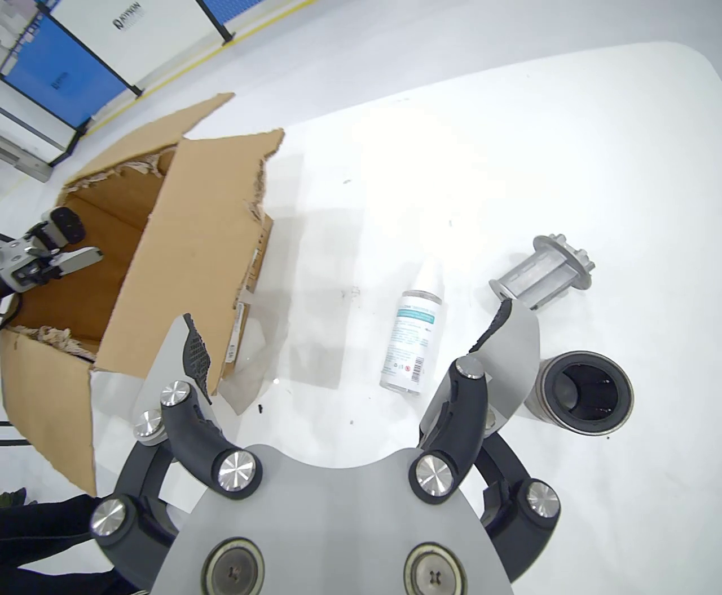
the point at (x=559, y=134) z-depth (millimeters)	281
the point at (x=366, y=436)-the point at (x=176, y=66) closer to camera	point at (x=366, y=436)
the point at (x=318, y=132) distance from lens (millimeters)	441
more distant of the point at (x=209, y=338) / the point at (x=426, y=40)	point at (x=426, y=40)
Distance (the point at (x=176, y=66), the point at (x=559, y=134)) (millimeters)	3834
